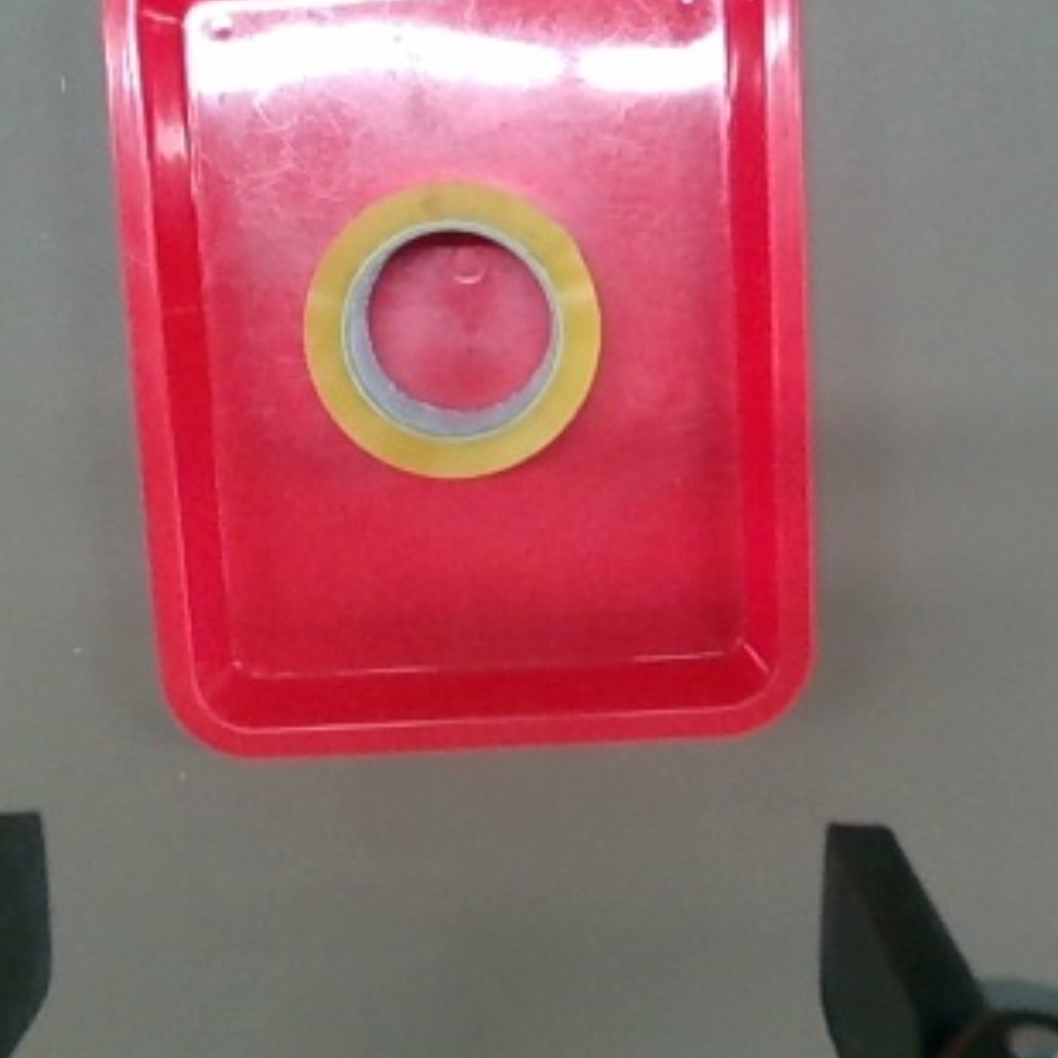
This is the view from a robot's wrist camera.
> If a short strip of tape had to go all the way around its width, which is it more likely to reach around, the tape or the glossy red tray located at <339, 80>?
the tape
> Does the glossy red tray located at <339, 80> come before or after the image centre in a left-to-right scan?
before
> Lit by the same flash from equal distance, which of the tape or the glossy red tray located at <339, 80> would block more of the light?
the glossy red tray
